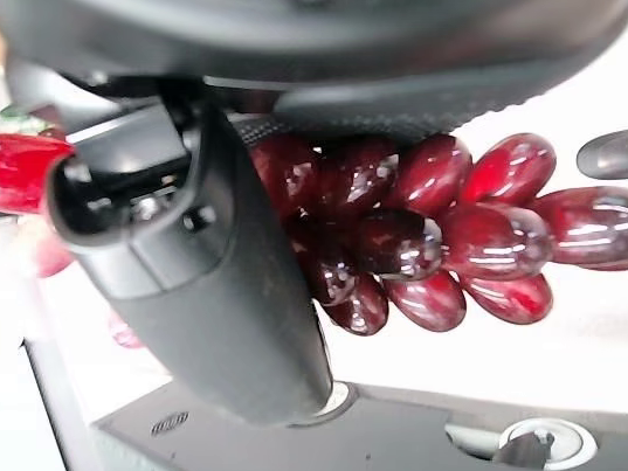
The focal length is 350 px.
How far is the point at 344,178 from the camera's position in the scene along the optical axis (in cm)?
9.2

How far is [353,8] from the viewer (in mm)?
41

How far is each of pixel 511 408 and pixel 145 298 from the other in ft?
2.449

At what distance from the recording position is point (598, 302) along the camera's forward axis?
0.537 metres

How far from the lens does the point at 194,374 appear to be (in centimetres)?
6.5

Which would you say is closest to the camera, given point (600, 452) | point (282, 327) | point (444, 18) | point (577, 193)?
point (444, 18)

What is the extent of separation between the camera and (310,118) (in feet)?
0.229

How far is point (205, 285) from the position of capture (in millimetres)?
54

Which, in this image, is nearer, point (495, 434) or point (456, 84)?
point (456, 84)

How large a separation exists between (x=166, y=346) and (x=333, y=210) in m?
0.056

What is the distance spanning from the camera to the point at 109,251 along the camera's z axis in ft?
0.160

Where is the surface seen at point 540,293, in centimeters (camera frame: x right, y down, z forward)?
(6.8, 1.8, 10.8)

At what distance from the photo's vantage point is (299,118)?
7.0cm

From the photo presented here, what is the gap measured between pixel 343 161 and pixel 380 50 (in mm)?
45

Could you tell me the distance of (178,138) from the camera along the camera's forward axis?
52mm

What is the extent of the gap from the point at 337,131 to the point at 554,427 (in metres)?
0.721

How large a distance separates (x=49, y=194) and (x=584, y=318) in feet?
2.239

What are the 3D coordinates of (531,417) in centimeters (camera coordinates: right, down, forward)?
(37.3, 31.4, 60.9)

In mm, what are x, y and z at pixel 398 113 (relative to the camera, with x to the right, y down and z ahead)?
(15, -22, 65)

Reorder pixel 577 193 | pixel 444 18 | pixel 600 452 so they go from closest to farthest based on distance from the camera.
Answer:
pixel 444 18, pixel 577 193, pixel 600 452

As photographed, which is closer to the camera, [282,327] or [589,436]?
[282,327]

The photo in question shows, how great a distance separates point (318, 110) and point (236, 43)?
0.074 ft

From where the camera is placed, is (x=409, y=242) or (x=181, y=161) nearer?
(x=181, y=161)
